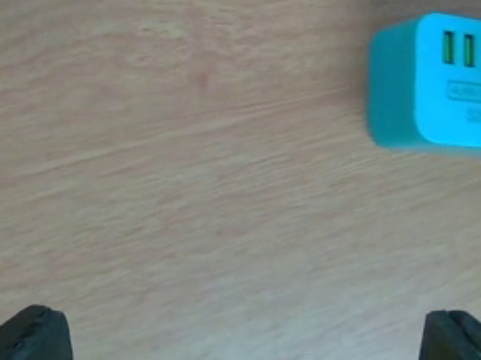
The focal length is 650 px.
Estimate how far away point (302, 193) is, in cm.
24.4
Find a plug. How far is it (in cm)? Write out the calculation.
Position in the image: (447, 74)
Opposite edges: (447, 151), (455, 16)
Size in the image = sqrt((455 - 447)^2 + (151 - 16)^2) = 135 px
Physical size ≈ 5.0 cm
Distance from the camera = focal length * physical size / size in the image = 650 * 5.0 / 135 = 24.1 cm
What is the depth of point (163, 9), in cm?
23.1
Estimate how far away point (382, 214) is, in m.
0.255
